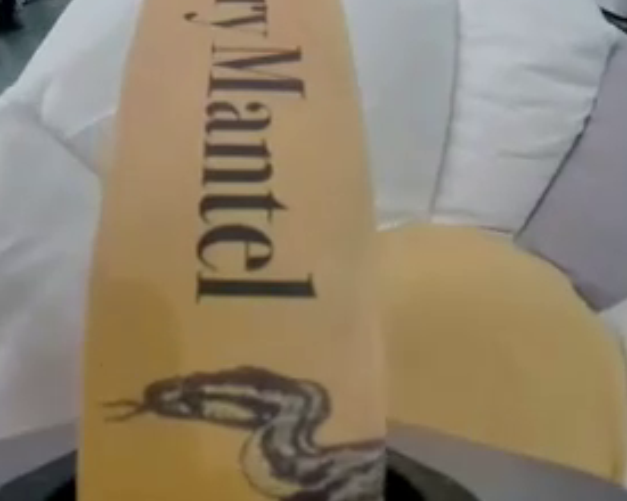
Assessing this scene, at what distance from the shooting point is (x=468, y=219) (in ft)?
1.32

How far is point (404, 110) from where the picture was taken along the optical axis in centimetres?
33.6

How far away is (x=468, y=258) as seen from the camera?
1.246ft

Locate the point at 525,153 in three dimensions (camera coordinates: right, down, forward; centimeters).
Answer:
(23.9, -10.4, 36.1)

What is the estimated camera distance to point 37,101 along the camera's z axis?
0.635 feet

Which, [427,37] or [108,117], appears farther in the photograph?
[427,37]

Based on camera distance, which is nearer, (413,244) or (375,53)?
(375,53)

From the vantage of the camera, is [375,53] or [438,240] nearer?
[375,53]

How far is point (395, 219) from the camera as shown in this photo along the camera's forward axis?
0.40 metres

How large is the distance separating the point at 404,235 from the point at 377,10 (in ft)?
0.77

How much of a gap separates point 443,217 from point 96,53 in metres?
0.39

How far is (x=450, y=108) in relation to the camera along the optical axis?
0.35 m

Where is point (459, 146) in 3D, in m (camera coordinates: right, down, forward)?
(0.163, -0.112, 0.369)

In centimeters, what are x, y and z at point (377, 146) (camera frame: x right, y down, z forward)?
(6.6, -10.4, 34.6)

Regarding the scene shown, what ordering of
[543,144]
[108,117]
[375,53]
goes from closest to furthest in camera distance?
[108,117] → [375,53] → [543,144]

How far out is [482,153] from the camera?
0.37 m

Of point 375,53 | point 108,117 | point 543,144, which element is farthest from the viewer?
point 543,144

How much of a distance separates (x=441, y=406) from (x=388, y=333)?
78mm

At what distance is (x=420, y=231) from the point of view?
39.6 cm

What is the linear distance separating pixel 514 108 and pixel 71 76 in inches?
16.43

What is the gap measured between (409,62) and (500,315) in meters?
0.27

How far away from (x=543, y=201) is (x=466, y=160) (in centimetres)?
11.4

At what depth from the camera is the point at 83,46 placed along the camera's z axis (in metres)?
0.20
